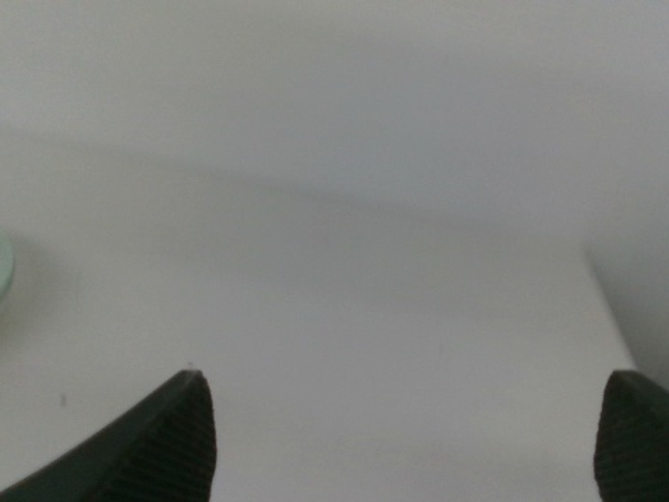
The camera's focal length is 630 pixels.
The range from the camera to the spot at pixel (251, 456) is 0.355 m.
The spot at pixel (297, 356) is at a depth of 0.430 m.
The photo places the spot at pixel (310, 155) at a depth of 0.655 m.
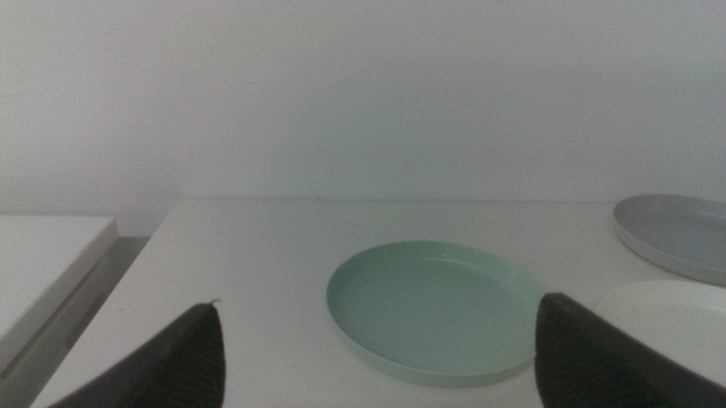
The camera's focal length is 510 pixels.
The range from the camera to the mint green bowl at (437, 306) is 0.443 m.
The white bowl at (669, 323) is at a depth of 0.429 m.
The photo places the spot at pixel (690, 156) at a depth of 0.631 m.
